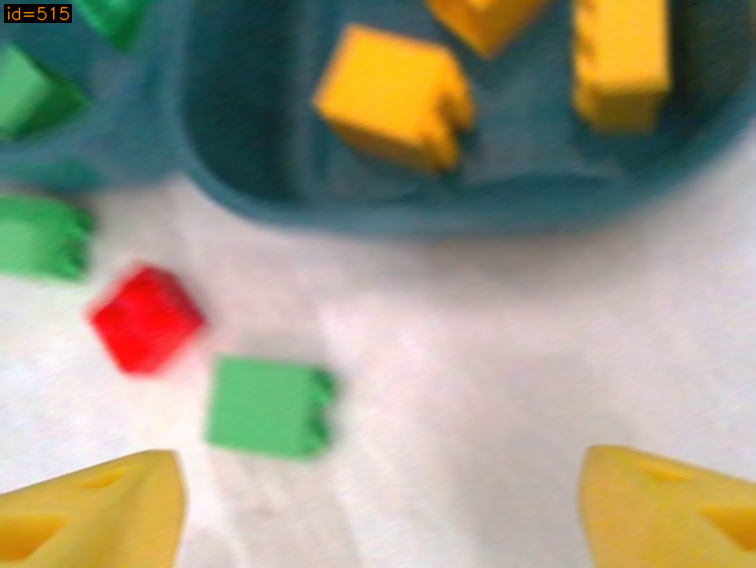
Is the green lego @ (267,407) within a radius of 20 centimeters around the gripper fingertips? Yep
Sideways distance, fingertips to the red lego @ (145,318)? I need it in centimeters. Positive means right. -8.5
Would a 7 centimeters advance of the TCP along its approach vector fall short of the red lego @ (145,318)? Yep
